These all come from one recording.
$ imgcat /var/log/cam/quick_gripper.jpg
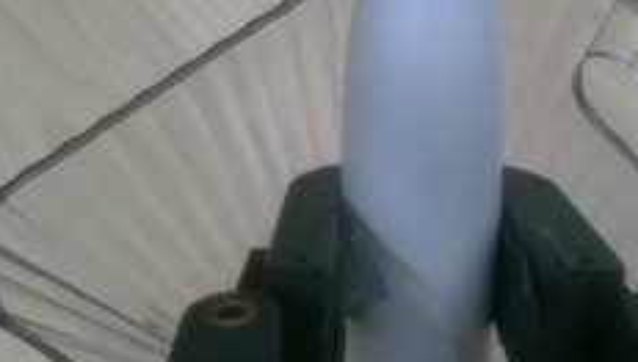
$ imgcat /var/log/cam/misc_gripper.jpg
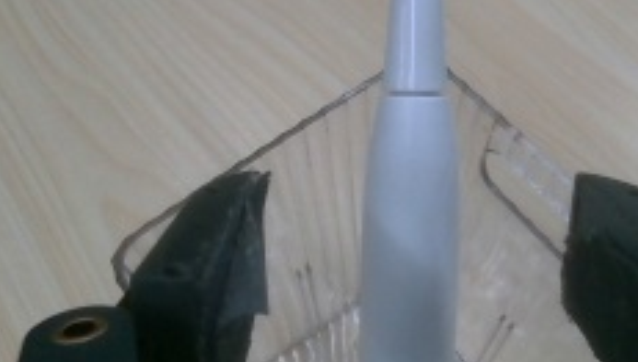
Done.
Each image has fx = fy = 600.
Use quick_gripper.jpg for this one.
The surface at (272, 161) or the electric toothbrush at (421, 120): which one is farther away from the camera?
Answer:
surface at (272, 161)
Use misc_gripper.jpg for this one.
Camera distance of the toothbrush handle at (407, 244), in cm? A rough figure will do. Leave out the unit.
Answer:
14
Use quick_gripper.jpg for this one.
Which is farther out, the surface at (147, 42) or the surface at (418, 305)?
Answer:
surface at (147, 42)
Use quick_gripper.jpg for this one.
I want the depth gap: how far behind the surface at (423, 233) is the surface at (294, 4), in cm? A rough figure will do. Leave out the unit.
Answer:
14
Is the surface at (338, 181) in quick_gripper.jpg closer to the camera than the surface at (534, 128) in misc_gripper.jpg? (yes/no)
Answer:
Yes.
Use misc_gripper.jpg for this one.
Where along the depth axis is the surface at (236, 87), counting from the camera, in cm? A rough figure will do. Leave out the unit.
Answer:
30
